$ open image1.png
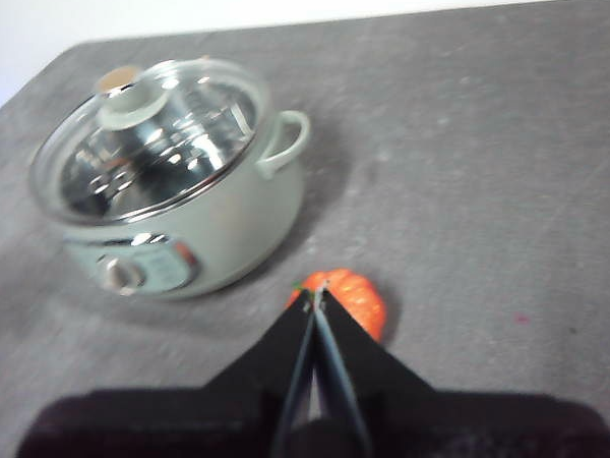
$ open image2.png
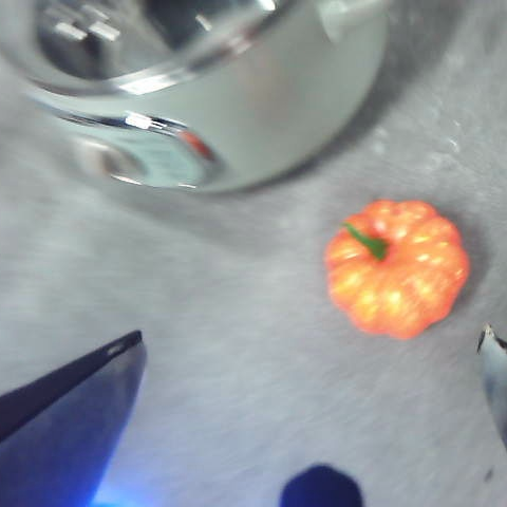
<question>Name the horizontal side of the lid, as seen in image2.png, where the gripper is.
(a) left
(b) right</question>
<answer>(b) right</answer>
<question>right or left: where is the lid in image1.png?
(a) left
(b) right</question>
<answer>(a) left</answer>
